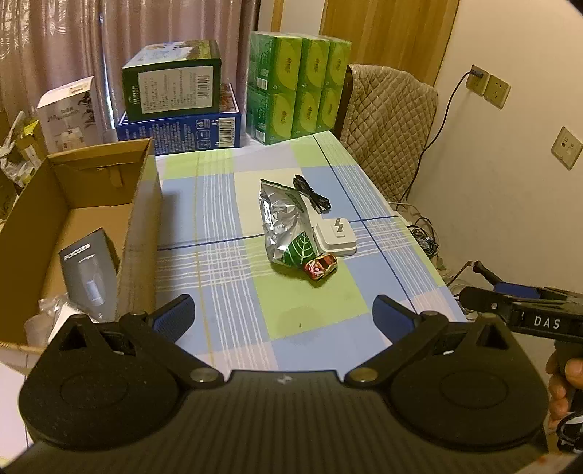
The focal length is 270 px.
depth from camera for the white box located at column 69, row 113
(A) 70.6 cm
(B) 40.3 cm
B
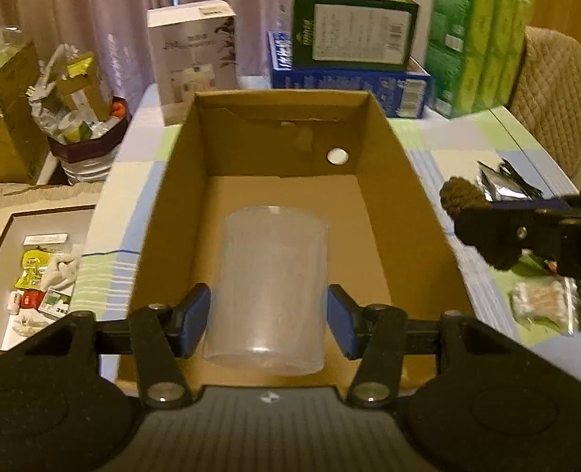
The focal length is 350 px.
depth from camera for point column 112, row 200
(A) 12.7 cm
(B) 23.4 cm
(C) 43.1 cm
C
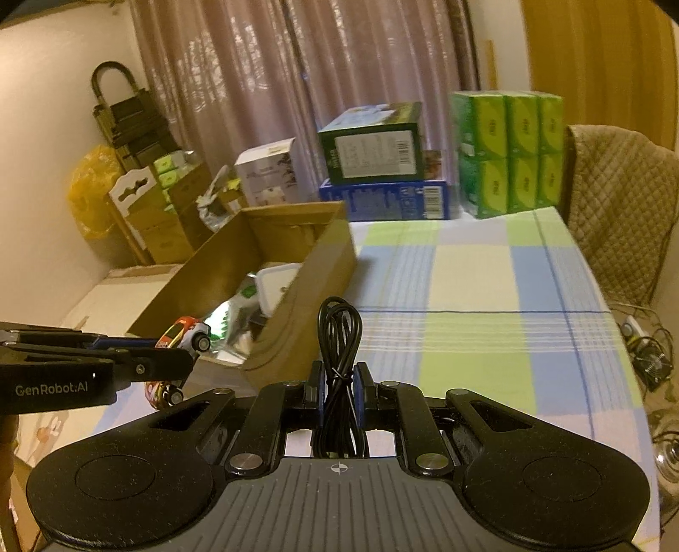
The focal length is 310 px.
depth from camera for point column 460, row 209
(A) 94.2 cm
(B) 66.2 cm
B
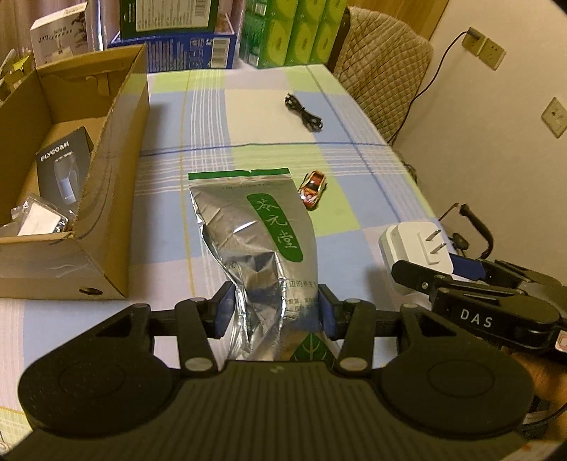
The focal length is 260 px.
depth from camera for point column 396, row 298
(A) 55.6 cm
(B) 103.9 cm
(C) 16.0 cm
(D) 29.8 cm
D
